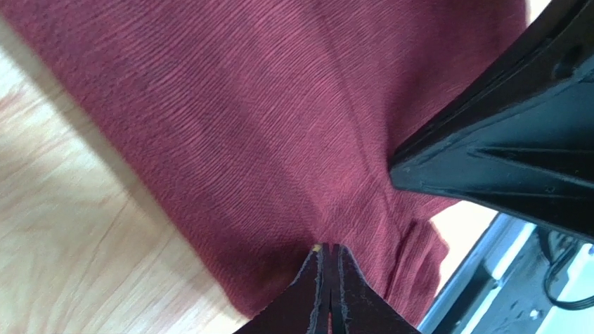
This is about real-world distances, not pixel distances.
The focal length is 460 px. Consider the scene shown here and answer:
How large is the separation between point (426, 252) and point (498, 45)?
9.5 centimetres

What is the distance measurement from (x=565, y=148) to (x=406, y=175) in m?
0.053

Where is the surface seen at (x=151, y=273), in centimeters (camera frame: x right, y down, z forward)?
(-4.2, 3.1, 13.4)

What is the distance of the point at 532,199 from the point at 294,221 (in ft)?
0.267

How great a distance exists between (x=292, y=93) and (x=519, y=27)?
116mm

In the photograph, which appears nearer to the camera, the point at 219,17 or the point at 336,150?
the point at 219,17

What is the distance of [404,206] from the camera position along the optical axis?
189mm

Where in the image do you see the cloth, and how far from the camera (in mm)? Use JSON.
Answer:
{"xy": [278, 102], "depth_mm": 139}

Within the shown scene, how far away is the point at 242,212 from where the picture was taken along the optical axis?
14.1cm

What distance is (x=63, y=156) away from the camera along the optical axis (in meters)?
0.112

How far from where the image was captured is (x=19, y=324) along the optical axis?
0.115 metres

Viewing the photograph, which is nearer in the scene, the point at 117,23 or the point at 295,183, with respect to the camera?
the point at 117,23

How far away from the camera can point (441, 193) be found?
0.163 m

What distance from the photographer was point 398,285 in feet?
0.654

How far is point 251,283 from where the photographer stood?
15.1 cm

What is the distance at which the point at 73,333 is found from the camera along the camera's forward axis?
12.4 cm

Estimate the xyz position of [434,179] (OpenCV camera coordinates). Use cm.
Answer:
(4.9, 0.5, 16.0)

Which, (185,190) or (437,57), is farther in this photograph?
(437,57)
